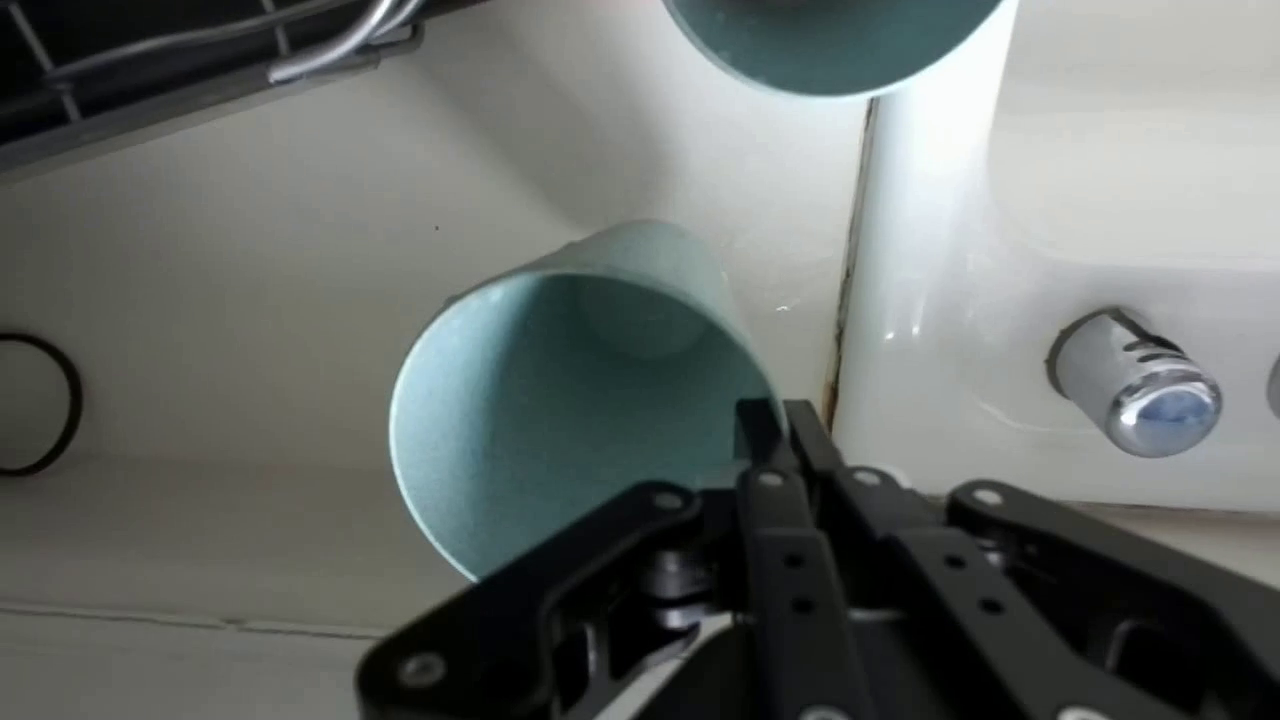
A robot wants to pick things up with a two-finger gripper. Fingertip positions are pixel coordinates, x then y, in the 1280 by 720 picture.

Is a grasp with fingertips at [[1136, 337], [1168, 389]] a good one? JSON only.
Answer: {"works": false, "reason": "too_narrow"}

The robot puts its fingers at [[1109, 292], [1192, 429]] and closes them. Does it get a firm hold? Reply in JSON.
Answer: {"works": true}

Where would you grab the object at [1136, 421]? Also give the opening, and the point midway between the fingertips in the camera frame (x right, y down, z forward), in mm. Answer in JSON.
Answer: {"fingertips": [[1059, 426], [1196, 325]], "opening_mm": 62, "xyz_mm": [195, 5, 298]}

